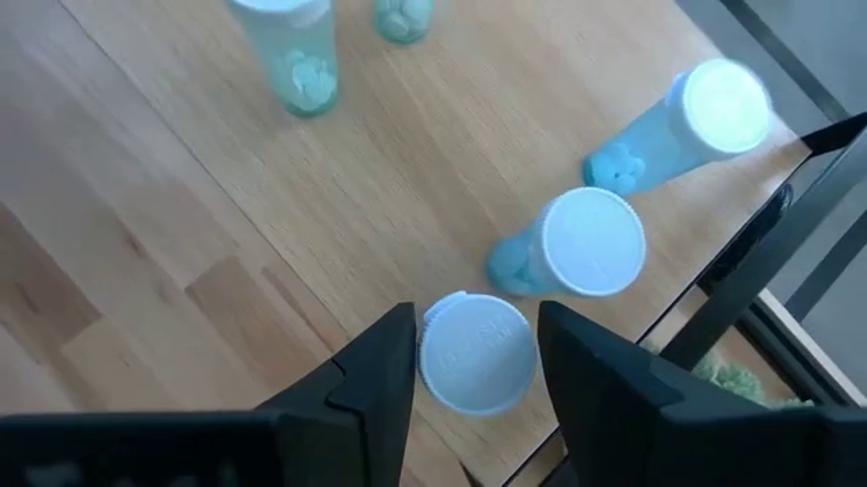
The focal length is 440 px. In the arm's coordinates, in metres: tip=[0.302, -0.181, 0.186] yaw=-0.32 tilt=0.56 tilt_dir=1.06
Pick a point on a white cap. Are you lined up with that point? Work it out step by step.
White cap: pixel (477, 356)
Spot straight below the gripper: (484, 318)
Error right in the picture ≈ -0.004 m
Error up in the picture ≈ -0.009 m
Picture right, in the arm's axes = (cos(yaw), sin(yaw)) = (cos(-0.32), sin(-0.32)) = (0.949, -0.315)
Picture up, in the arm's axes = (-sin(yaw), cos(yaw)) = (0.315, 0.949)
Move = error right × picture right + error up × picture up = -0.004 × (0.949, -0.315) + (-0.009) × (0.315, 0.949) = (-0.007, -0.007) m
Target = tip + move = (0.302, -0.181) + (-0.007, -0.007) = (0.295, -0.188) m
Length of the move = √((-0.007)² + (-0.007)²) = 0.010 m
Lined up (within 0.02 m)? 0.010 < 0.02, so yes
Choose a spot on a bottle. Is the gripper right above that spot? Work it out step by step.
Bottle: pixel (706, 123)
Spot straight below the gripper: (484, 318)
Error right in the picture ≈ 0.055 m
Error up in the picture ≈ 0.049 m
Picture right, in the arm's axes = (cos(yaw), sin(yaw)) = (cos(-0.32), sin(-0.32)) = (0.949, -0.315)
Picture up, in the arm's axes = (-sin(yaw), cos(yaw)) = (0.315, 0.949)
Move = error right × picture right + error up × picture up = 0.055 × (0.949, -0.315) + 0.049 × (0.315, 0.949) = (0.068, 0.029) m
Target = tip + move = (0.302, -0.181) + (0.068, 0.029) = (0.370, -0.152) m
Length of the move = √(0.068² + 0.029²) = 0.074 m
Lined up (within 0.02 m)? 0.074 ≥ 0.02, so no
